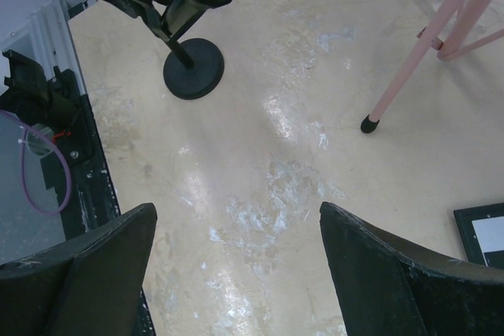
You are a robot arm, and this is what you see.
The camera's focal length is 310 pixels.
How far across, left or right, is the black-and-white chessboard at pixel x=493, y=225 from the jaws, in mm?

right 294 mm

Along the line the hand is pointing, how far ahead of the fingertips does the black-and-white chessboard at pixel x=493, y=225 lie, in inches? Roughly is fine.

4 in

